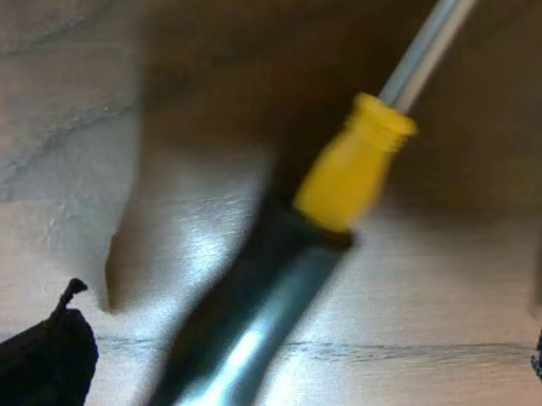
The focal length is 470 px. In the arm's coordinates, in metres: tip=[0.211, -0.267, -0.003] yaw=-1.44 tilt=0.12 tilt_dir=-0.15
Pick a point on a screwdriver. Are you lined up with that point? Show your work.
Screwdriver: pixel (245, 316)
Going straight down, the gripper lands at: (309, 320)
Error right in the image ≈ -0.014 m
Error up in the image ≈ 0.003 m
Image right, in the arm's axes = (cos(yaw), sin(yaw)) = (cos(-1.44), sin(-1.44)) = (0.130, -0.991)
Image up, in the arm's axes = (-sin(yaw), cos(yaw)) = (0.991, 0.130)
Move = error right × image right + error up × image up = -0.014 × (0.130, -0.991) + 0.003 × (0.991, 0.130) = (0.001, 0.014) m
Target = tip + move = (0.211, -0.267) + (0.001, 0.014) = (0.212, -0.253) m
Distance to move = √(0.001² + 0.014²) = 0.014 m
Lined up (within 0.02 m)? 0.014 < 0.02, so yes
